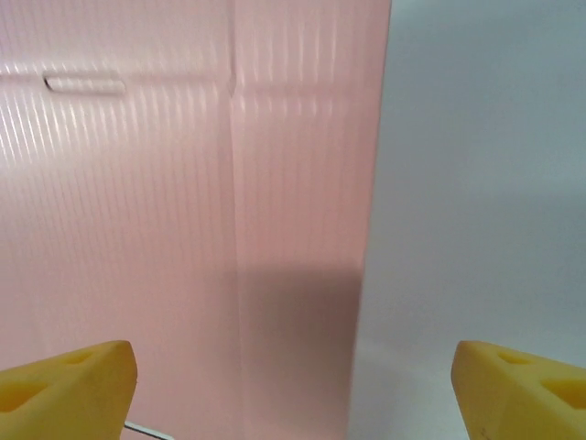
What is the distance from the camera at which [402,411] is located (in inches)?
7.79

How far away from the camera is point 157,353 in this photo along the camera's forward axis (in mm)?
133

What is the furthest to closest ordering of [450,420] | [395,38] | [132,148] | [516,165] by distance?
1. [395,38]
2. [516,165]
3. [450,420]
4. [132,148]

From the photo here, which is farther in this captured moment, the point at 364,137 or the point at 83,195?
the point at 83,195

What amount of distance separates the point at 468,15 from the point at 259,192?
0.29 metres

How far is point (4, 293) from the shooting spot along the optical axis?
14.7 centimetres

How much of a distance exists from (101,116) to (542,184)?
21.7 centimetres

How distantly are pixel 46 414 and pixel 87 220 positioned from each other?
0.07 meters

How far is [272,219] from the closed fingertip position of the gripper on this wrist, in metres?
0.04

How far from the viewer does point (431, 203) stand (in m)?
0.24

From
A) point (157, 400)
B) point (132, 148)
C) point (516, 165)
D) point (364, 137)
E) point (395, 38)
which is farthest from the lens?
point (395, 38)

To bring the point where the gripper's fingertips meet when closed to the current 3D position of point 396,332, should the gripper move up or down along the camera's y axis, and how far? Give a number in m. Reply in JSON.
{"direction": "down", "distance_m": 0.034}

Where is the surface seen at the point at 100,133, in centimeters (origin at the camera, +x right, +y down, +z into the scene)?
(-5.8, -2.6, 10.7)

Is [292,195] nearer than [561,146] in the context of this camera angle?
Yes

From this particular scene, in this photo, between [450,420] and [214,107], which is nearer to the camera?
[214,107]

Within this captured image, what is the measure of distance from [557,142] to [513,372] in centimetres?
18.3

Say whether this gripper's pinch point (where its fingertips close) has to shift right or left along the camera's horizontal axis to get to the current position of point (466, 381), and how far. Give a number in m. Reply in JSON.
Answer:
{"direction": "right", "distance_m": 0.042}

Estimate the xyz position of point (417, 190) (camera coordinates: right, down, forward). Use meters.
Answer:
(0.088, -0.021, 0.254)

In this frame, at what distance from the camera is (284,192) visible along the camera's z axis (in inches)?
3.76

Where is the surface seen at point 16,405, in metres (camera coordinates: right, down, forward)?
(-0.056, 0.037, 0.071)

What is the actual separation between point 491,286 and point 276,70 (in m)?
0.17

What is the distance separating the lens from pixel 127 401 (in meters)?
0.09

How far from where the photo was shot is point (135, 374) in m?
0.09

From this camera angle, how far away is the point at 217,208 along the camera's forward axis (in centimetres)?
10.4

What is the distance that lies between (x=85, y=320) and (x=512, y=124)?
257mm

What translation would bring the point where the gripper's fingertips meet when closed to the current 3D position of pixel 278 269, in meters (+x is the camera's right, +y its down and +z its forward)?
(-0.006, -0.021, 0.011)

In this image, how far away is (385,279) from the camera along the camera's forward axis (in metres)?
0.24
